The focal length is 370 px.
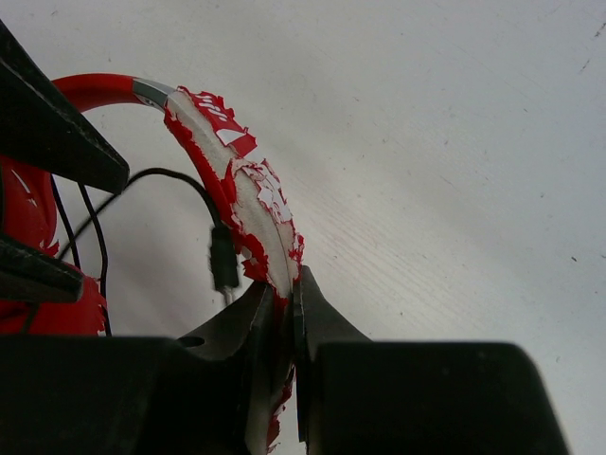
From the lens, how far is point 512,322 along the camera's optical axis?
0.270 metres

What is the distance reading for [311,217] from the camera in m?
0.284

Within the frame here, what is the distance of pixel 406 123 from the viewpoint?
0.292 meters

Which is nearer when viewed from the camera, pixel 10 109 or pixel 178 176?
pixel 10 109

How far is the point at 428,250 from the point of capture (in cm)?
27.8

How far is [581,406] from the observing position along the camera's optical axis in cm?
26.0

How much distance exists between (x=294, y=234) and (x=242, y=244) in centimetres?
1.8

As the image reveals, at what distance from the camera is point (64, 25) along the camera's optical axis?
311 millimetres

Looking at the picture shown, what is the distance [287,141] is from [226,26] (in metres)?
0.114

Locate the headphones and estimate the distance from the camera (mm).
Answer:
(248, 204), 117 mm

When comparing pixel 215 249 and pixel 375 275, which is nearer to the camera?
pixel 215 249

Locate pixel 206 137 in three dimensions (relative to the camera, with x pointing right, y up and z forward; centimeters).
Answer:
(-3.1, 3.1, 11.9)

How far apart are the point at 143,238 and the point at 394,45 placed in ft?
0.831

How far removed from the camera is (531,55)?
0.296m

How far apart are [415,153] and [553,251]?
12.7 centimetres

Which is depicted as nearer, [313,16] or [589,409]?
[589,409]

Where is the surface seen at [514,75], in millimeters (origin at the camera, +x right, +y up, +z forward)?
(169, 126, 294)

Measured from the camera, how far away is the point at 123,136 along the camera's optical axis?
0.975 feet
